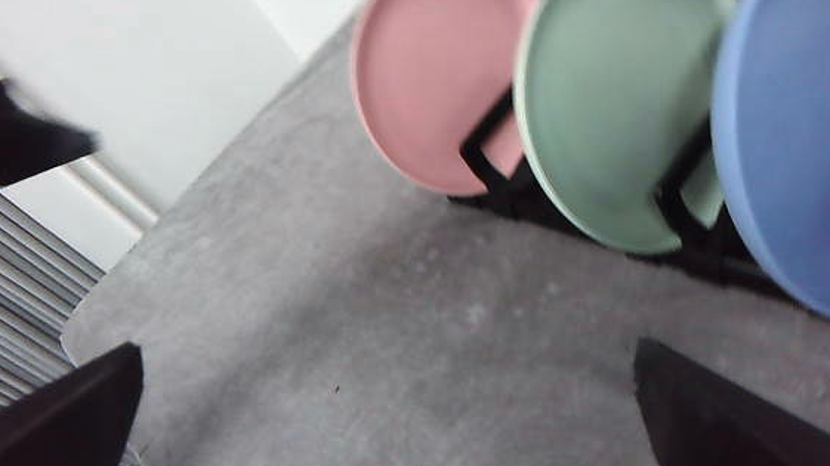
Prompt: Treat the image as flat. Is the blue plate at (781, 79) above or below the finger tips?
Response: Above

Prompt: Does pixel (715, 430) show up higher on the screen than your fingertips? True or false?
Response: False

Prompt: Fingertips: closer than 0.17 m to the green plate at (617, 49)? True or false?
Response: False

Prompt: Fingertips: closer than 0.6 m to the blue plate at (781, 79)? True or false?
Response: True

